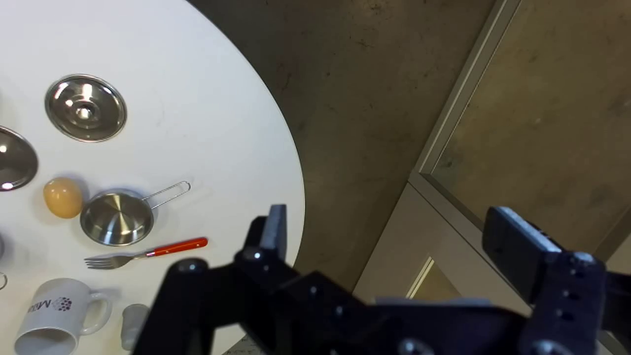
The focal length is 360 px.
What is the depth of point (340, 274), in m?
1.645
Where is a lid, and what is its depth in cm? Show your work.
Pixel: (86, 111)
Edge pixels: (85, 75), (85, 141)
Span in pixels = 141 - 75 = 66 px
Real span ≈ 8.7 cm
Depth = focal length × real span / span in pixels = 360 × 8.7 / 66 = 47.5 cm
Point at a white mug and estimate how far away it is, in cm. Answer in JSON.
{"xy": [51, 329], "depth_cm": 54.7}
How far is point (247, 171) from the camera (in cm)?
55.7
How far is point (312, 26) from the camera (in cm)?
112.1
